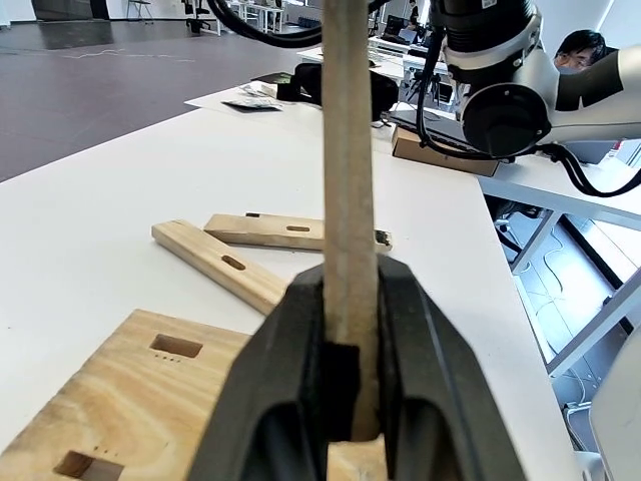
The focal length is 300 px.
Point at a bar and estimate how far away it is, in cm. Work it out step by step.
Position in the image: (349, 190)
Endpoints: (324, 220), (374, 220)
Span in pixels = 374 - 324 = 50 px
True span ~ 1.2 cm
Distance = focal length * true span / span in pixels = 300 * 1.2 / 50 = 7.2 cm
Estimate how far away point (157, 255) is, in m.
0.327
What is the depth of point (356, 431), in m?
0.067
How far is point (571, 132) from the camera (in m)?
0.281
